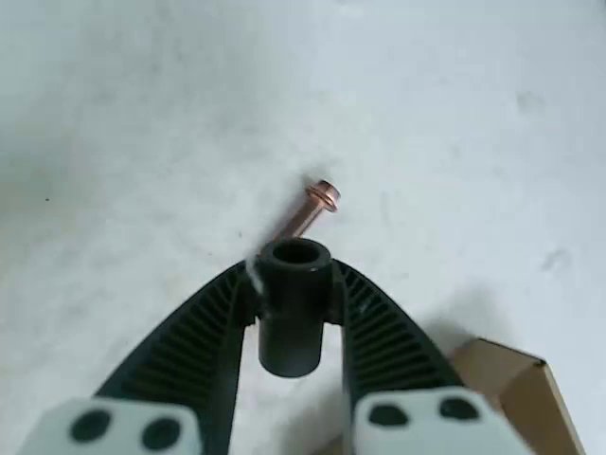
the surface at <219, 285> z distance from camera ... 12.1 cm
distance the black sleeve at <292, 322> to the surface at <74, 270> ... 12.1 cm
nearer the camera, the black sleeve at <292, 322> or the surface at <237, 144> ... the black sleeve at <292, 322>
true distance the surface at <219, 285> to the surface at <484, 245> ... 23.2 cm
the surface at <484, 245>/the surface at <96, 107> farther from lens ... the surface at <484, 245>
depth at the surface at <159, 81> ... 20.4 cm
straight-line distance the surface at <237, 144> to the surface at <96, 107> ... 6.6 cm
